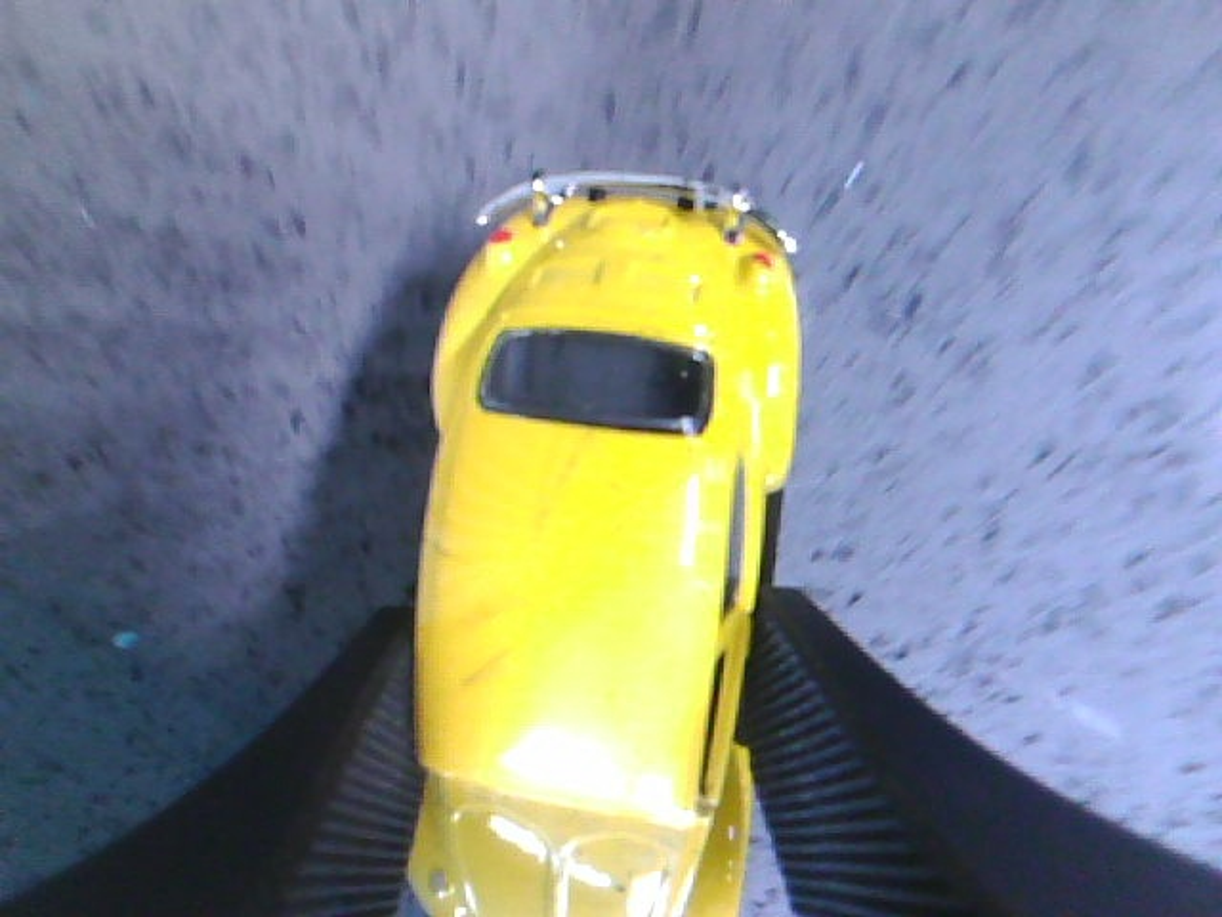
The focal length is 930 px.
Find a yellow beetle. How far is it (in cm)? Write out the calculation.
Position in the image: (617, 373)
Edge pixels: (423, 537), (766, 561)
Apparent size = sqrt((766 - 423)^2 + (561 - 537)^2) = 344 px
Real size: about 4.0 cm
Depth = focal length * real size / apparent size = 930 * 4.0 / 344 = 10.8 cm
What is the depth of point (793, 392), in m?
0.114
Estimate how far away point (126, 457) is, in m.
0.165
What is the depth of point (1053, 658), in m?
0.150
